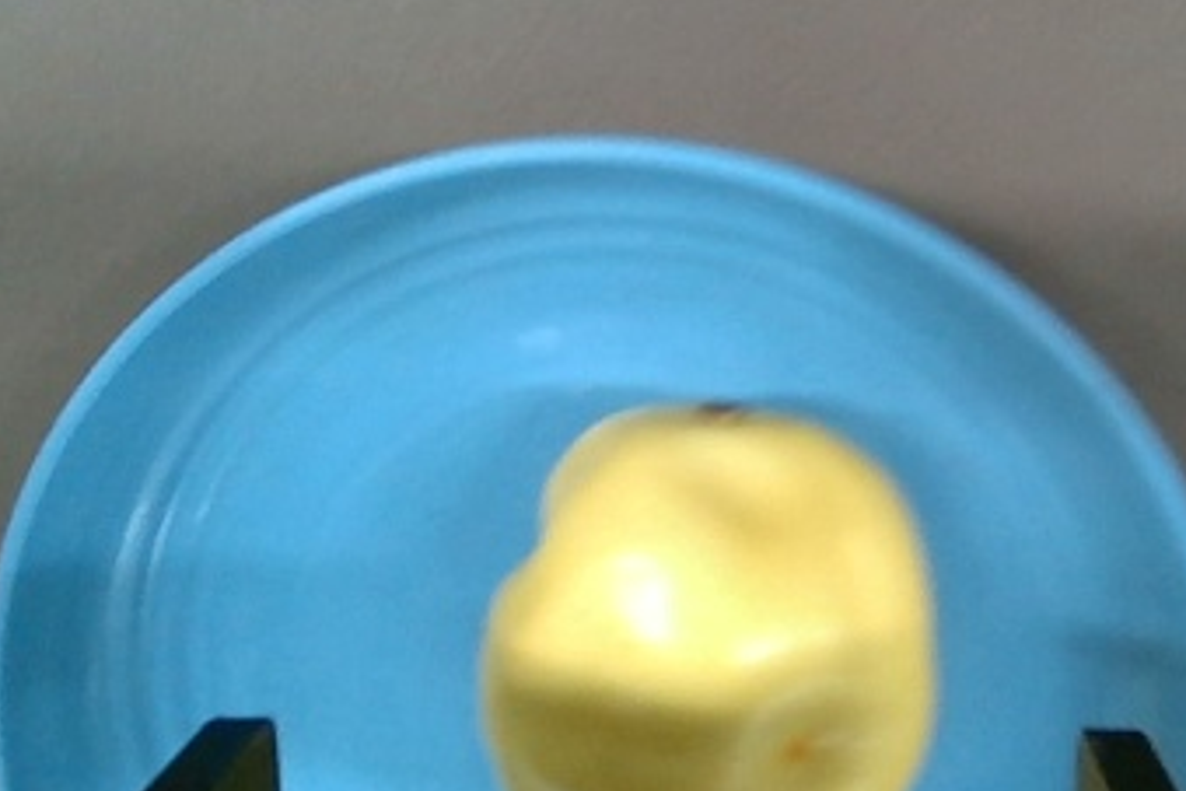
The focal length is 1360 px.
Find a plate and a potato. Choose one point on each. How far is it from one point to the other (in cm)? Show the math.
Plate: pixel (250, 470), depth ≈ 22.0 cm
Potato: pixel (708, 694), depth ≈ 17.4 cm
Gap across the image ≈ 8.0 cm
Depth gap = 22.0 − 17.4 = 4.6 cm
Straight-line distance = √(gap across the image² + depth gap²) = √(8.0² + 4.6²) = 9.2 cm
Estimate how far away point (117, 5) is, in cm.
21.4
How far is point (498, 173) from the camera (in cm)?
20.5
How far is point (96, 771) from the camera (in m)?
0.226
